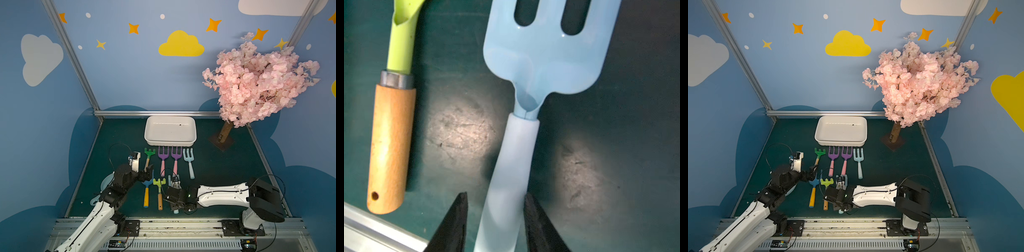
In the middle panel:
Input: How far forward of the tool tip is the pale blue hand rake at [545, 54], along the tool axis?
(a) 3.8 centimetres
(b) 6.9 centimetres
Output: a
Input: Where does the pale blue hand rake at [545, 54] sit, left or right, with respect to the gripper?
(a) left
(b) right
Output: b
